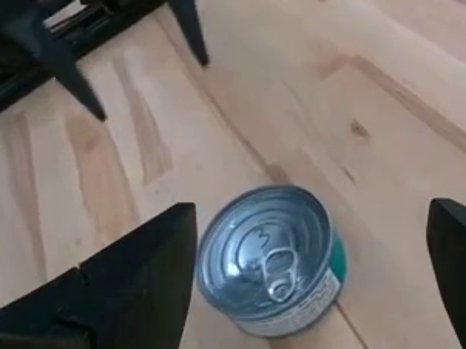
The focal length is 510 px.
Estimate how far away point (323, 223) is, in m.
0.285
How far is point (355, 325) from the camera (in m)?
0.273
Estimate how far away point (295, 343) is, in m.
0.279
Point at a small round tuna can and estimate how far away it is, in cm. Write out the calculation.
Pixel: (272, 255)
Edges: (223, 311), (324, 210)
Span in the image = √((324 - 223)² + (311 - 210)²) = 143 px
True span ≈ 7.9 cm
Depth = focal length · true span / span in the image = 510 · 7.9 / 143 = 28.2 cm
